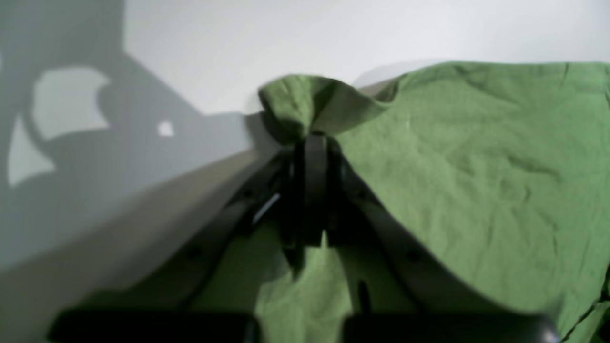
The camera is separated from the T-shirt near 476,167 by 0.201 m.
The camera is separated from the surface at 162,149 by 0.115 m.
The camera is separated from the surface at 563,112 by 0.238 m.
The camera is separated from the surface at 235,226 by 0.073 m.
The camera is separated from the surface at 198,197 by 0.127 m.
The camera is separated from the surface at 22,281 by 0.107 m.
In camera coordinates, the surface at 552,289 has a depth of 0.258 m.
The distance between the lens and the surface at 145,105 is 0.109 m.
